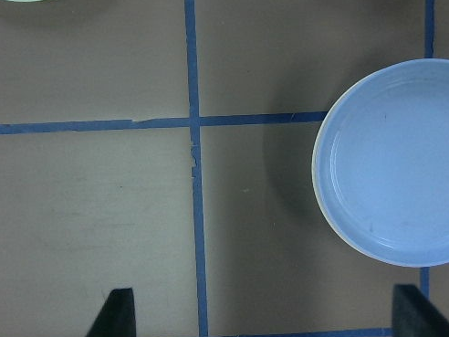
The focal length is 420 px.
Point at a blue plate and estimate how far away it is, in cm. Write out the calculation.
Pixel: (414, 155)
Edge pixels: (414, 60), (414, 266)
Span in the image = 266 - 60 = 206 px
Physical span ~ 20.6 cm
Depth = focal length * physical span / span in the image = 420 * 20.6 / 206 = 42.0 cm
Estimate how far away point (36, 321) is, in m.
0.461
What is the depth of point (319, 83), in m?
0.437
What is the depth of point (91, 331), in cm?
12.0
